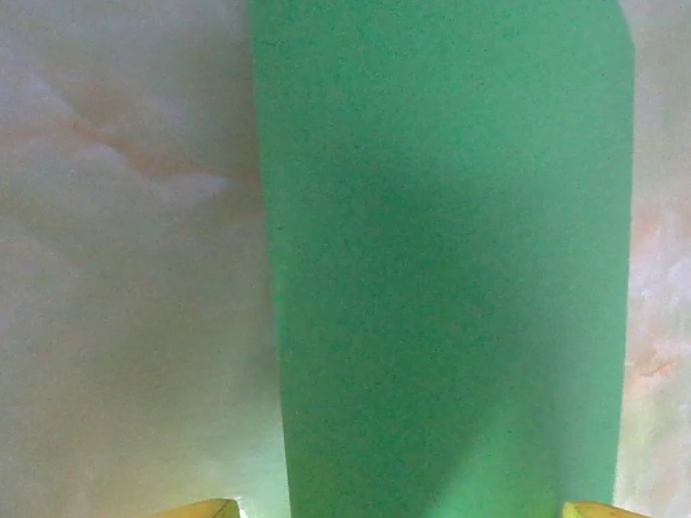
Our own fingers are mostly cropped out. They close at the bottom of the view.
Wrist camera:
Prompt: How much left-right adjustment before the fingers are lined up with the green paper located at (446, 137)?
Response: 0.007 m right

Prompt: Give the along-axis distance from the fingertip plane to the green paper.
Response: 0.018 m

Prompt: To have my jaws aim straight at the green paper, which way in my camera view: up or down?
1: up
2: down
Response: 1: up

